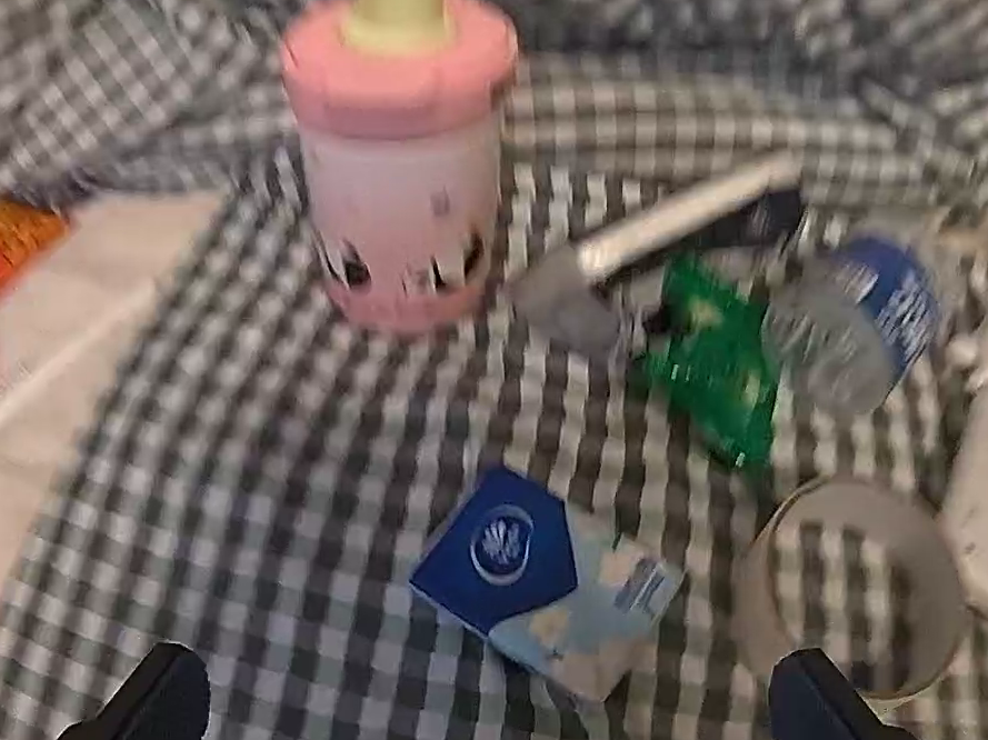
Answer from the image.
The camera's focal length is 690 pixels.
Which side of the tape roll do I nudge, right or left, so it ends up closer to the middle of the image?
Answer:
right
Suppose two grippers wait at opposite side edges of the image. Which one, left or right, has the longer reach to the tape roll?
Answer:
left
